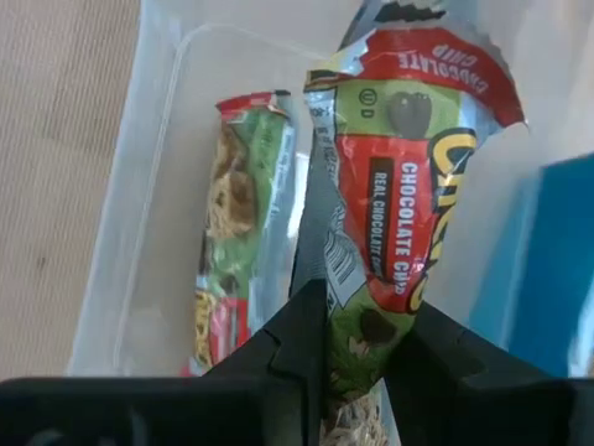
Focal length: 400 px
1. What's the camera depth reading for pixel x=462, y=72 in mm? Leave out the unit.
64
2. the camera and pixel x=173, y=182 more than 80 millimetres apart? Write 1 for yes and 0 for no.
1
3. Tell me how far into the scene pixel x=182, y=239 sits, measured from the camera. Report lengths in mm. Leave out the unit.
187
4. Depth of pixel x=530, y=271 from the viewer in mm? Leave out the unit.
226
